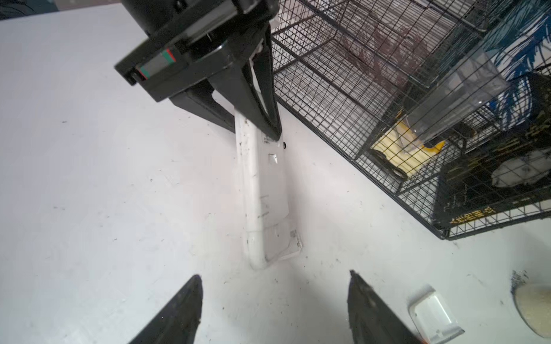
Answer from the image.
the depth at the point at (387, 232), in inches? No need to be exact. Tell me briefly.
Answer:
Measured from the camera, the point at (387, 232) is 12 in away.
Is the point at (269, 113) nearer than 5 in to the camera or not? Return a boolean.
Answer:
False
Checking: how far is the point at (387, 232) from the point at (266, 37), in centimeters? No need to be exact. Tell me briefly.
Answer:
The Euclidean distance from the point at (387, 232) to the point at (266, 37) measures 29 cm.
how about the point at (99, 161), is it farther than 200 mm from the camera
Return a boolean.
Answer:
True
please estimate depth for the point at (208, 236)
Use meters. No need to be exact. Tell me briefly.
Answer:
The z-distance from the camera to the point at (208, 236) is 0.23 m.
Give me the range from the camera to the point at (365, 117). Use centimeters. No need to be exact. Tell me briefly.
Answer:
In camera coordinates, the point at (365, 117) has a depth of 41 cm.
